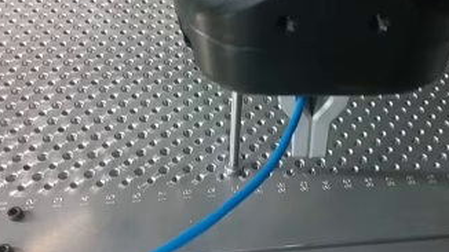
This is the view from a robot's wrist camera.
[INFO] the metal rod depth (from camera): 11.9 inches
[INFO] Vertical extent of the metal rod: 3.6 inches
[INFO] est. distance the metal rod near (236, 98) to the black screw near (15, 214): 7.5 inches
